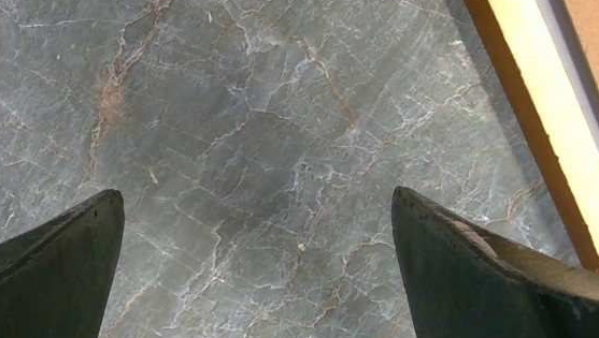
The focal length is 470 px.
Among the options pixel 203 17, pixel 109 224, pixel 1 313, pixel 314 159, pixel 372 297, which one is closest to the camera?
pixel 1 313

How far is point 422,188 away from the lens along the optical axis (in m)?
0.206

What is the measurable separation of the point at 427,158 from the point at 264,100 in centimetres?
7.3

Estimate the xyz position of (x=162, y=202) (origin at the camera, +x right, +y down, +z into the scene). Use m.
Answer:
(-0.060, 0.014, 0.200)

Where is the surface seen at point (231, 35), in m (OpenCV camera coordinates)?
(-0.027, -0.053, 0.180)

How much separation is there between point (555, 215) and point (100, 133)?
19.9cm

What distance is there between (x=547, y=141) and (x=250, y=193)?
118 mm

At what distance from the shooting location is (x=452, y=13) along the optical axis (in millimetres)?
183

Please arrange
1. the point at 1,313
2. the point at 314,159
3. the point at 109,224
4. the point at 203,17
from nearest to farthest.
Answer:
the point at 1,313
the point at 109,224
the point at 203,17
the point at 314,159

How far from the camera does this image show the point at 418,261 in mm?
127

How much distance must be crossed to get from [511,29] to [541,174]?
0.070 metres

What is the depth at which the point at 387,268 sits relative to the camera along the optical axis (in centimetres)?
21.7

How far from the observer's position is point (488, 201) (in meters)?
0.209

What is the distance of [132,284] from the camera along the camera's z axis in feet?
0.693

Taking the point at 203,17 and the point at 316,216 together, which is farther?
the point at 316,216

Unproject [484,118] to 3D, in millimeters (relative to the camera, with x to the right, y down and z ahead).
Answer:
(76, -21, 198)

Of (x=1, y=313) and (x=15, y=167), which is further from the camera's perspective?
(x=15, y=167)

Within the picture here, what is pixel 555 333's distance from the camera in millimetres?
71

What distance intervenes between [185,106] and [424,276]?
115mm

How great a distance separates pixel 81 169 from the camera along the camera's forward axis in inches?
7.58

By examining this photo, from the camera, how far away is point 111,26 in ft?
0.575

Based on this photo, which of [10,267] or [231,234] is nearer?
[10,267]

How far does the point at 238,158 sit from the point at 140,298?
0.083 metres
